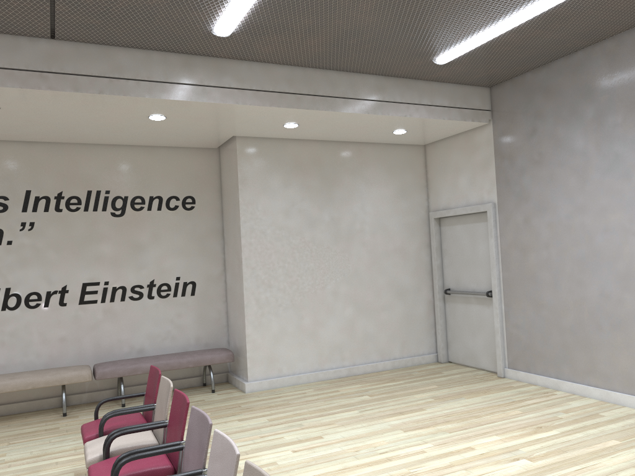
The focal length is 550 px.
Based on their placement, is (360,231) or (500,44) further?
(360,231)

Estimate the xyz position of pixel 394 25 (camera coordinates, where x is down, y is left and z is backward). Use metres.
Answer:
(-2.07, -0.74, -5.34)

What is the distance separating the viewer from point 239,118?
21.6 feet

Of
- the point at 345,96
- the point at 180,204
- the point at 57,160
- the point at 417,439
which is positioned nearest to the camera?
the point at 417,439

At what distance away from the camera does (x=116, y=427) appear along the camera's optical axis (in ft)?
14.6

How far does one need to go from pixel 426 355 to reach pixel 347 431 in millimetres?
3436

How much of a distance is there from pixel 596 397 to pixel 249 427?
154 inches

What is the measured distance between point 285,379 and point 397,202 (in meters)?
3.23

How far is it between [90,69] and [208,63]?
3.93ft

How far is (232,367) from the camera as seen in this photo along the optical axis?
813cm

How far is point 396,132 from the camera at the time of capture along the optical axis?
25.5ft

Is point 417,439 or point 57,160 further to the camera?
point 57,160

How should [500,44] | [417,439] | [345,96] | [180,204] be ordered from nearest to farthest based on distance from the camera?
[417,439] → [500,44] → [345,96] → [180,204]

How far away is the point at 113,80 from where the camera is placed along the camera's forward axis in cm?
547

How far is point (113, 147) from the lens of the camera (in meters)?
7.71

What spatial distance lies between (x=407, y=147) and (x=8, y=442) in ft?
21.9

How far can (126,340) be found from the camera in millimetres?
7656

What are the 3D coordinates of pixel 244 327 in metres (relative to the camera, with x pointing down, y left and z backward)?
(1.23, 1.01, -7.58)

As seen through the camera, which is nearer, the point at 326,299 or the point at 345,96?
the point at 345,96

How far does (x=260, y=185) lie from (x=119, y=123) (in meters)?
2.06

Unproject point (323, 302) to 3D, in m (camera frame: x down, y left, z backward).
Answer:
(0.93, -0.09, -8.05)

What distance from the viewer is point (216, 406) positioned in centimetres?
684

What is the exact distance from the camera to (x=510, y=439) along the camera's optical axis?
512 cm
